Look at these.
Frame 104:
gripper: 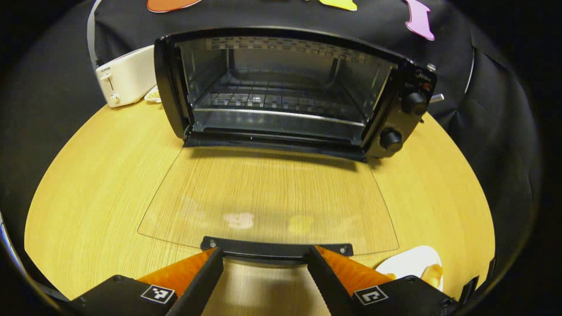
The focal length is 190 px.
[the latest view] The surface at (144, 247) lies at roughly 13.9 cm from the camera.
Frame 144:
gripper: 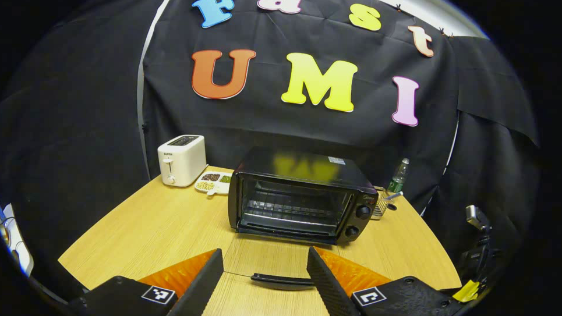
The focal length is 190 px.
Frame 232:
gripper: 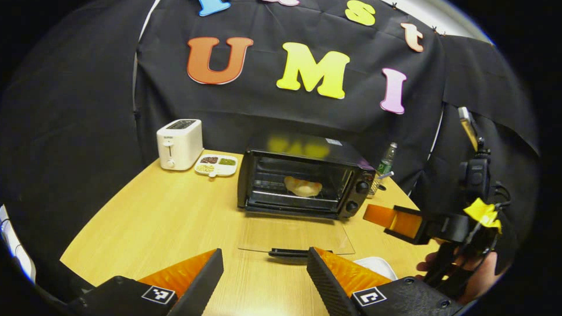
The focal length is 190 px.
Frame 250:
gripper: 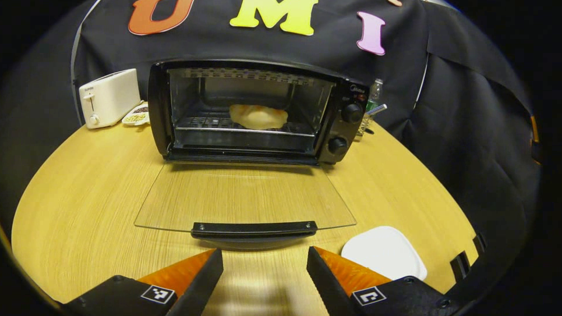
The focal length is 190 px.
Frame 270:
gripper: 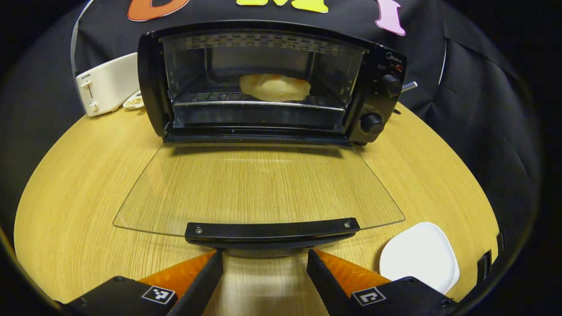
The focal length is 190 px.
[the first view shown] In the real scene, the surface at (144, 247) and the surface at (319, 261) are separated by 18.2 cm, point to point.
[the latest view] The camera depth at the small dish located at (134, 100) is 32.9 cm.
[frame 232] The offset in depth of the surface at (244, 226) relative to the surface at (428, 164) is -44.8 cm.
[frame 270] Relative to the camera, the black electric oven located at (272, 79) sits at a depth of 21.5 cm.
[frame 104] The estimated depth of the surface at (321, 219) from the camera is 19.0 cm.
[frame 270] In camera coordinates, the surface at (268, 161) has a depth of 22.3 cm.
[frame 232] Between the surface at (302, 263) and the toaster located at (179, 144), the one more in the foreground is the surface at (302, 263).
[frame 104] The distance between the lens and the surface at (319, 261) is 11.4 cm.
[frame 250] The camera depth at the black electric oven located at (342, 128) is 27.0 cm.
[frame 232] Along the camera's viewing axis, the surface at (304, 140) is 51.3 cm out.
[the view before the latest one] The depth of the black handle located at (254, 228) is 16.2 cm.
